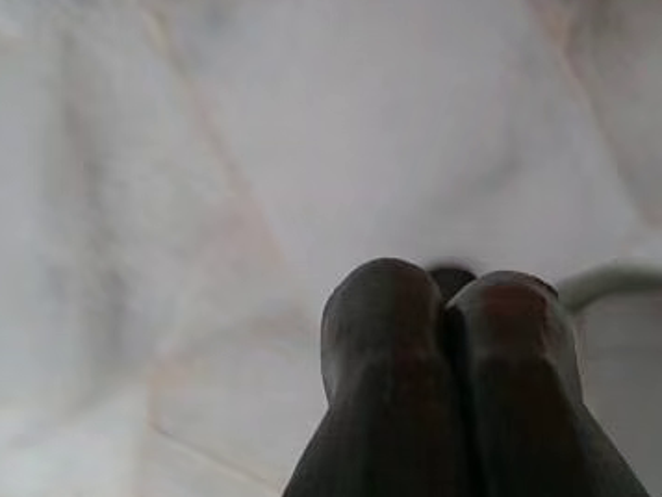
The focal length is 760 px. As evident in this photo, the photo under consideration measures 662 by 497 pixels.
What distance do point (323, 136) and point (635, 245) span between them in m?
0.282

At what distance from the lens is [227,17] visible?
654 millimetres

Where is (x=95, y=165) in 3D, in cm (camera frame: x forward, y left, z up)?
(65.7, 19.9, 6.9)

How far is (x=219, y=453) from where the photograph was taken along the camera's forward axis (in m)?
0.637

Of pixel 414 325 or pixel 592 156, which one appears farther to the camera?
pixel 592 156

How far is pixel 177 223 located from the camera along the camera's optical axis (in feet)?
2.132

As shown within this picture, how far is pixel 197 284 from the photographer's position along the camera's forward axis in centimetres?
64.6

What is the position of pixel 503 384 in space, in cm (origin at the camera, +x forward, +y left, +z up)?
(6.7, -1.6, -1.2)

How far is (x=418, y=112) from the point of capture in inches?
25.24

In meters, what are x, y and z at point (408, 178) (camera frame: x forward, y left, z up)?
(0.639, -0.066, 0.059)

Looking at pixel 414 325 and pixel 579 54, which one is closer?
pixel 414 325

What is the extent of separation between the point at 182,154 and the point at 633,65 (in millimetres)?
393

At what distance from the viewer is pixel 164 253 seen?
0.649 m

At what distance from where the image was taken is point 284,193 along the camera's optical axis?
64.5 centimetres

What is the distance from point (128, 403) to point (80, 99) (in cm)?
26.2

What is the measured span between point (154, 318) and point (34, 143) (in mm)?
181

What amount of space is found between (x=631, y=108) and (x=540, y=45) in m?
0.095

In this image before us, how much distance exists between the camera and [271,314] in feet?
2.101

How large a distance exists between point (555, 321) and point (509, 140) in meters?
0.577

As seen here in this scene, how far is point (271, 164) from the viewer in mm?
647

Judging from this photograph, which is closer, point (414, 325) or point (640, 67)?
point (414, 325)
